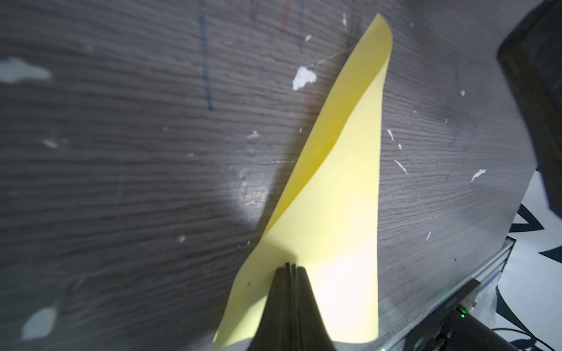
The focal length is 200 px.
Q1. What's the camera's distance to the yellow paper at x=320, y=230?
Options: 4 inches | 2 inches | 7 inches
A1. 4 inches

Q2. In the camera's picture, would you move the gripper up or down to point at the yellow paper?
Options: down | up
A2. up

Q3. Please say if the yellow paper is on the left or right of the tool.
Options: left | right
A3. right

